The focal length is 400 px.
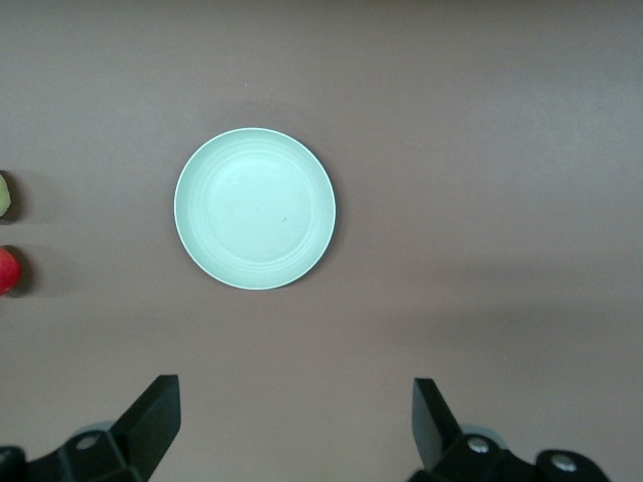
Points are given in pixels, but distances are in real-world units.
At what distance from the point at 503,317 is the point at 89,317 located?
0.630 m

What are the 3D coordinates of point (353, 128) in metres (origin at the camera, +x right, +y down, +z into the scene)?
(0.046, -0.159, 0.559)

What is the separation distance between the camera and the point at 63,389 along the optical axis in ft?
2.060

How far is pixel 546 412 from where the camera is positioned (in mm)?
604

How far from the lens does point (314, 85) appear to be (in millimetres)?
553

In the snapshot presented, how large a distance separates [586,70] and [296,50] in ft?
1.313

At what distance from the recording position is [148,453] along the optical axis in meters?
0.124

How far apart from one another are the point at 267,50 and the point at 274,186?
0.188 metres

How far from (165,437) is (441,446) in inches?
3.67

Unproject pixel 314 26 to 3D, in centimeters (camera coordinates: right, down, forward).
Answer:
(-0.9, -29.6, 54.2)

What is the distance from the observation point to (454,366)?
600 mm

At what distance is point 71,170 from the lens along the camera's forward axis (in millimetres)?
582

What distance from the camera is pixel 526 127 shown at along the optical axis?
549mm

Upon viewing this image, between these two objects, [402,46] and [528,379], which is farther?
[528,379]

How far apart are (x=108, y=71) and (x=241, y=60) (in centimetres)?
19.1

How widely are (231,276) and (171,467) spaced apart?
341 mm

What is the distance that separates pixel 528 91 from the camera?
0.543m

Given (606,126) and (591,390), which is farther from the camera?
(591,390)

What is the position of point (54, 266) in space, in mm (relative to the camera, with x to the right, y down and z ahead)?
(-406, 39, 602)

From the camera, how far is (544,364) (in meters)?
0.594

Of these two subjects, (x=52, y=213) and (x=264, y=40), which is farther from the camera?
(x=52, y=213)
